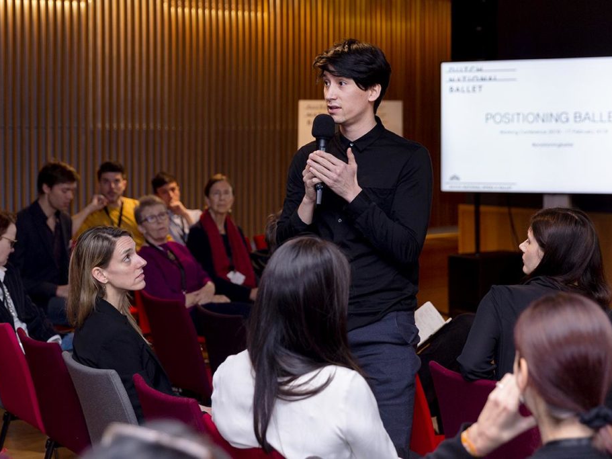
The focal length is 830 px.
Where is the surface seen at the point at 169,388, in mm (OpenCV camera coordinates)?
(-523, 610, 3171)

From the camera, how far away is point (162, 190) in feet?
25.4

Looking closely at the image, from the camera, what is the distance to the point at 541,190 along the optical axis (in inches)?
259

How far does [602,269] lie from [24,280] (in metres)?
4.33

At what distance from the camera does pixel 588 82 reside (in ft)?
20.8

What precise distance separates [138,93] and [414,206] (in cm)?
708

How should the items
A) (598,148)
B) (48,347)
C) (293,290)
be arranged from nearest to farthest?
(293,290) → (48,347) → (598,148)

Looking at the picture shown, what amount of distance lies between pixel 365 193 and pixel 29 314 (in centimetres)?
283

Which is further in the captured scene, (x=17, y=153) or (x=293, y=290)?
(x=17, y=153)

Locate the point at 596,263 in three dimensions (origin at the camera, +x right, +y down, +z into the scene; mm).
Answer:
(995, 118, 2839)

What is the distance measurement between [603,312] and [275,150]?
869cm

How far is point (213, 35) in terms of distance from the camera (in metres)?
9.48

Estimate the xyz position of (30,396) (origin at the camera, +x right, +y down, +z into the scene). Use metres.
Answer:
(-1.17, 0.71, 3.50)

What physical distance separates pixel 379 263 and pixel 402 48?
8.69 meters

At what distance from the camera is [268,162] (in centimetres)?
995

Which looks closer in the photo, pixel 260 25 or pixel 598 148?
pixel 598 148

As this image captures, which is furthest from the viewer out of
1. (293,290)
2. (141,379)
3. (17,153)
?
(17,153)

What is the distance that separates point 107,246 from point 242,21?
22.3 feet

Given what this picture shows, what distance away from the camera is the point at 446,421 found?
2.79 metres

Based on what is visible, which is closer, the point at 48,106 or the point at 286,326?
the point at 286,326

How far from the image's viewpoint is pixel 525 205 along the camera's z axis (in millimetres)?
7827

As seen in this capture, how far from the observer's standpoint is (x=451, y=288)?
721cm

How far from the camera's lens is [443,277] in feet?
33.5
